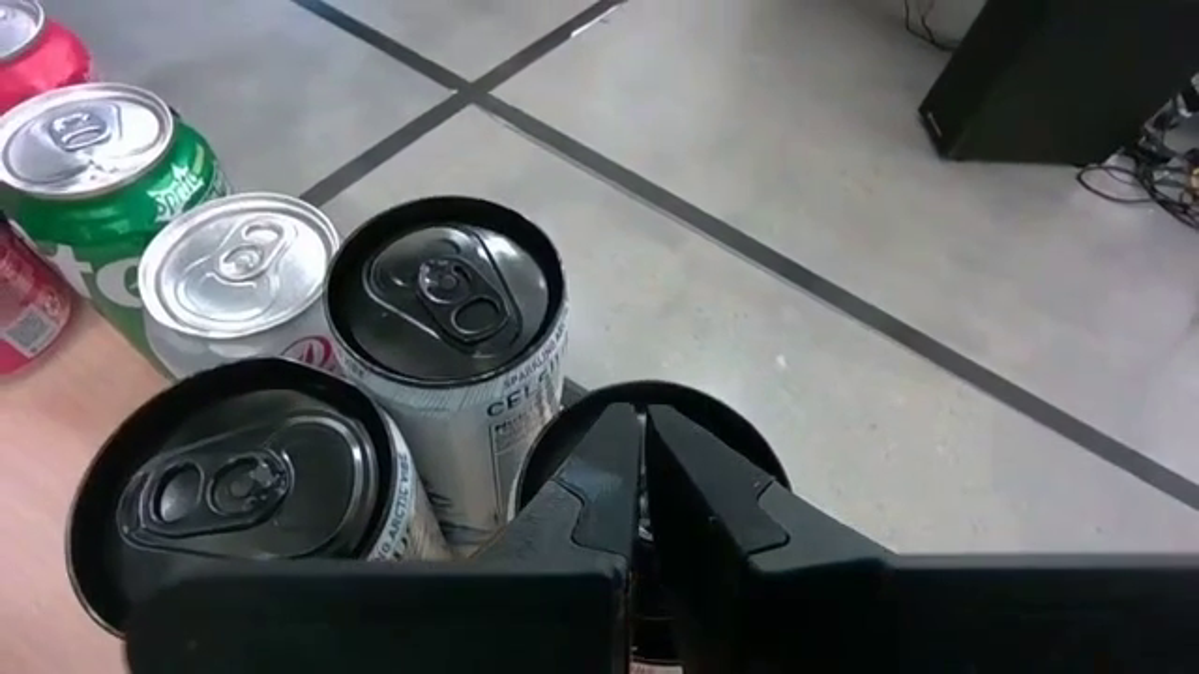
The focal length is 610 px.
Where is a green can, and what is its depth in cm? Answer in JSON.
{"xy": [109, 167], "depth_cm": 18.8}
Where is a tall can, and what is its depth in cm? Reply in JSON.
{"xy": [255, 468], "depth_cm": 11.0}
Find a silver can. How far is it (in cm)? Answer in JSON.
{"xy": [235, 263], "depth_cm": 17.5}
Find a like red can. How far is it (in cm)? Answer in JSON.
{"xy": [44, 53], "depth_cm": 22.4}
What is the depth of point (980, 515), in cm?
131.9
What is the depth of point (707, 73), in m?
2.12
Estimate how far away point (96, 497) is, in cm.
10.6
